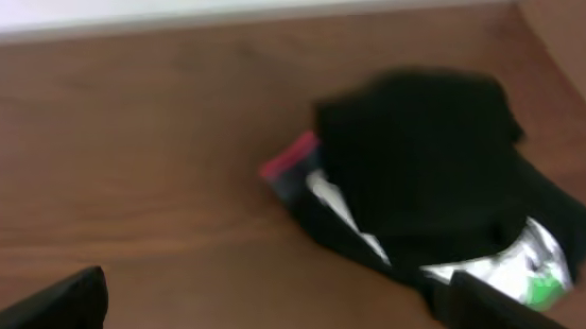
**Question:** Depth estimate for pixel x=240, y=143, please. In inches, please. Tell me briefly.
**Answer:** The range from the camera to pixel x=240, y=143 is 16.6 inches.

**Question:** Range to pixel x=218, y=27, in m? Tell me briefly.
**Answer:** In camera coordinates, pixel x=218, y=27 has a depth of 0.510 metres.

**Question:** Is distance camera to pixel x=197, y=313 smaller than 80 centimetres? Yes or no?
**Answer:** Yes

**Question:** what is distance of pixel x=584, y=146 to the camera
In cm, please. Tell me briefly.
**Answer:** Pixel x=584, y=146 has a depth from the camera of 46.8 centimetres.

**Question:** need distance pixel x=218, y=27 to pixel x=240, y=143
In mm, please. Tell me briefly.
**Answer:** A string stretched from pixel x=218, y=27 to pixel x=240, y=143 would measure 206 millimetres.

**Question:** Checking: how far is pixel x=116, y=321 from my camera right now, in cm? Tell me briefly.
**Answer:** Along the camera's viewing axis, pixel x=116, y=321 is 31.6 centimetres out.

